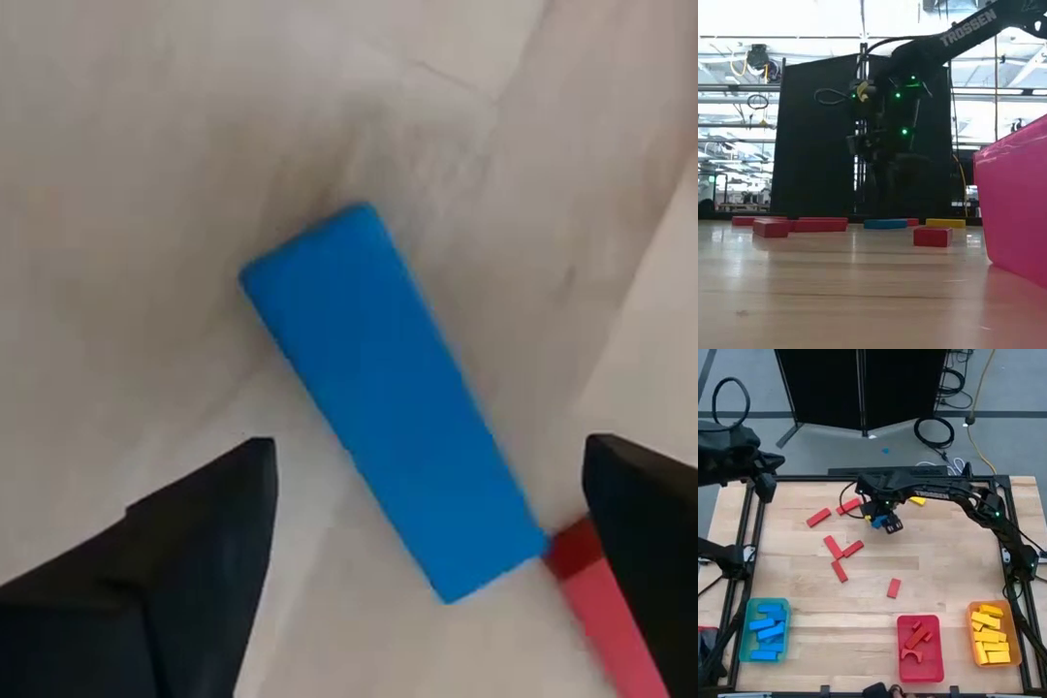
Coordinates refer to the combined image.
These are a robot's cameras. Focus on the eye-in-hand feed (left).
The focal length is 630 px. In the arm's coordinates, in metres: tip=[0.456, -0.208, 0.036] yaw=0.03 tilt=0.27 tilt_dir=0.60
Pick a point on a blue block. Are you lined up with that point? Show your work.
Blue block: at (392, 400)
Spot straight below the gripper: (400, 420)
Gap right in the image ≈ -0.002 m
Gap up in the image ≈ 0.005 m
Image right, in the arm's axes = (cos(yaw), sin(yaw)) = (cos(0.03), sin(0.03)) = (1.000, 0.030)
Image up, in the arm's axes = (-sin(yaw), cos(yaw)) = (-0.030, 1.000)
Move = gap right · image right + gap up · image up = -0.002 · (1.000, 0.030) + 0.005 · (-0.030, 1.000) = (-0.002, 0.005) m
Target = tip + move = (0.456, -0.208) + (-0.002, 0.005) = (0.454, -0.203) m
Distance to move = √((-0.002)² + 0.005²) = 0.005 m
Lined up (within 0.02 m)? 0.005 < 0.02, so yes
